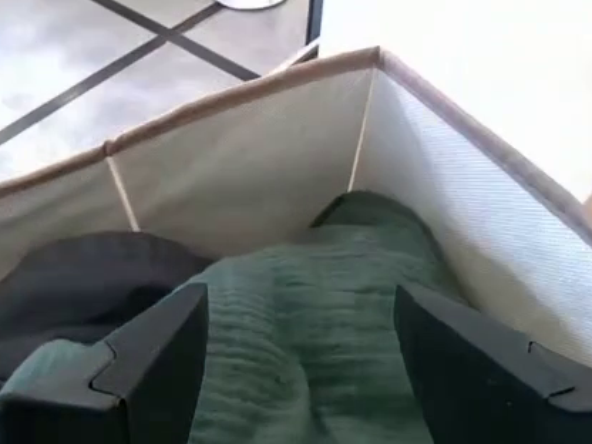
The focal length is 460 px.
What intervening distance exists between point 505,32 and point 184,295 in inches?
14.17

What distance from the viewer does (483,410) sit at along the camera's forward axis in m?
0.07

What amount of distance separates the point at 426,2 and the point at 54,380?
404 millimetres

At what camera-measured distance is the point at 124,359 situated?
0.07m

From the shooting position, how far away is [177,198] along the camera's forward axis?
0.754ft

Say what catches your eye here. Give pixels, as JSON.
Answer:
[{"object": "dark grey-brown garment", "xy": [73, 285]}, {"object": "dark green garment", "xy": [306, 336]}]

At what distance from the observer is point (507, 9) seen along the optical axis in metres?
0.35

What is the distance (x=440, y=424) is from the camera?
8.7 centimetres

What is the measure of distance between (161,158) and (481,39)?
11.38 inches

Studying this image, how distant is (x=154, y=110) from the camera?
72.13 inches

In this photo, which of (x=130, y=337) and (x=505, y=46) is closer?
(x=130, y=337)

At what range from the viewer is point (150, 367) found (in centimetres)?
6.4

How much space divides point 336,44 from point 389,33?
6.1 centimetres

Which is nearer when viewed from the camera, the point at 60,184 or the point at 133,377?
the point at 133,377

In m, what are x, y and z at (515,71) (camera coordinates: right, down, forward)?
(0.174, -0.119, 0.376)

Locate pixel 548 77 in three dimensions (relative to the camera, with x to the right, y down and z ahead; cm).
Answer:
(19.3, -11.1, 36.4)

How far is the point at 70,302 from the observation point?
0.18 m
